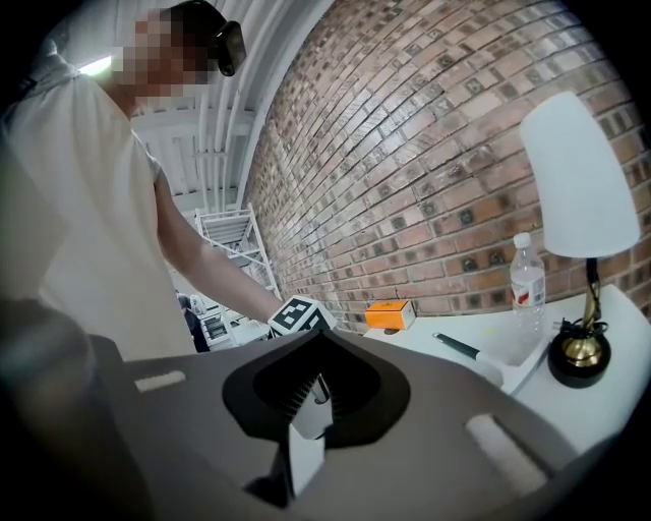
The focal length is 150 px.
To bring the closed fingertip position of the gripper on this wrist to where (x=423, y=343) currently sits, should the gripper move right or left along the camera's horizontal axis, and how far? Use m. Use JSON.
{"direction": "right", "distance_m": 0.274}

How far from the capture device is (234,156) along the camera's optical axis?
1.549 meters

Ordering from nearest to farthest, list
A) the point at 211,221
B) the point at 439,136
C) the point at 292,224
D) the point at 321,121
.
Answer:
the point at 439,136, the point at 321,121, the point at 292,224, the point at 211,221

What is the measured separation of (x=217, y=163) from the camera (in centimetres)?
139.9

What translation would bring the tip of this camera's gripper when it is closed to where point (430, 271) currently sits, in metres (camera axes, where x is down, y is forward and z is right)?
(-0.013, 0.318, 0.332)

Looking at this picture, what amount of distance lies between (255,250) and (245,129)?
124.8 centimetres

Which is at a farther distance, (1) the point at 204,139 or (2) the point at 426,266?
(1) the point at 204,139

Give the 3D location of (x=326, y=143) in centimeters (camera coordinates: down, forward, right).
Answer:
(-51.8, 60.2, -0.1)

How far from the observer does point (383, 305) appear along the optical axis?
53.2 cm

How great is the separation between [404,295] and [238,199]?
234.0cm

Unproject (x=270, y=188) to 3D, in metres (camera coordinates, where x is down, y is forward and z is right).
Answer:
(-0.571, 1.156, -0.460)

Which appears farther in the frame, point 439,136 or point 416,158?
point 416,158

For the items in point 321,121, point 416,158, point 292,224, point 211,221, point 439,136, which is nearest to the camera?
point 439,136

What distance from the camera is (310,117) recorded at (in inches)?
24.31

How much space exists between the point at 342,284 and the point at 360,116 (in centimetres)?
73.5

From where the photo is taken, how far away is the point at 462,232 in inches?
12.98

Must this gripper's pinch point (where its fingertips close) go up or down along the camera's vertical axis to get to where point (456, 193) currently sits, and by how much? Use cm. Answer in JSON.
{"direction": "up", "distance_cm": 22.3}

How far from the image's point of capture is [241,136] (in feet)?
4.331

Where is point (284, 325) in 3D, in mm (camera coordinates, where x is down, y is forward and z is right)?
(90, 194, -57)

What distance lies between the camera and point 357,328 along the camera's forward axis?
0.763 metres

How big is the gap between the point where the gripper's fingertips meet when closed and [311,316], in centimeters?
9.4

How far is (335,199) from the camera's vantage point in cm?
65.8

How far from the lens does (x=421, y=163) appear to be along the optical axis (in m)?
0.358

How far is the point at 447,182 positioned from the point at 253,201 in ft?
5.708

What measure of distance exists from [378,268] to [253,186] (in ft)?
5.048

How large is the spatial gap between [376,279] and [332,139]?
62.5cm
